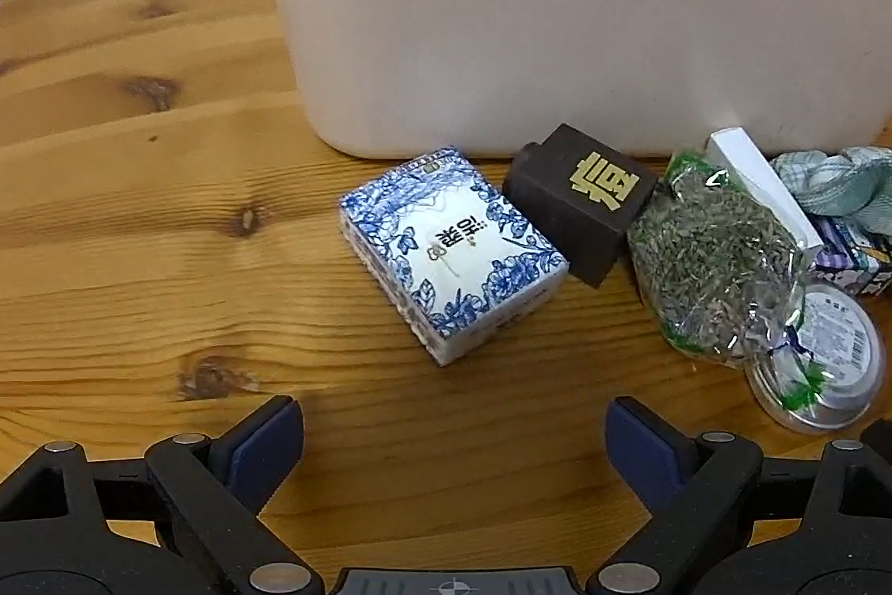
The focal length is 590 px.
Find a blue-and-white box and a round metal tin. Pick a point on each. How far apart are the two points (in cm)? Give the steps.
Blue-and-white box: pixel (454, 249), depth ≈ 17.6 cm
Round metal tin: pixel (822, 364), depth ≈ 15.8 cm
Difference across the image ≈ 12.1 cm
Depth difference = 17.6 − 15.8 = 1.8 cm
Straight-line distance = √(difference across the image² + depth difference²) = √(12.1² + 1.8²) = 12.2 cm
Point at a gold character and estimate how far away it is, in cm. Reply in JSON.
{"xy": [581, 198], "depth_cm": 17.8}
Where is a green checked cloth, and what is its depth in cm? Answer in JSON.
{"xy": [870, 206], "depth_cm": 17.1}
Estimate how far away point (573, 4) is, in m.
0.16
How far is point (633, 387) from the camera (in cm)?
17.6
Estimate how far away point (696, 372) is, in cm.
17.9
